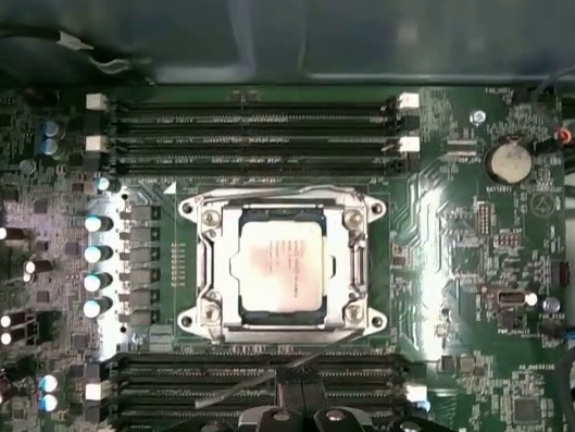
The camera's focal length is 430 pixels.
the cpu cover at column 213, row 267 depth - 0.208 m
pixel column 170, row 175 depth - 0.214 m
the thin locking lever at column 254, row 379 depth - 0.209 m
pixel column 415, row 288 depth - 0.216 m
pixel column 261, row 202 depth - 0.212 m
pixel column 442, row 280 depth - 0.217 m
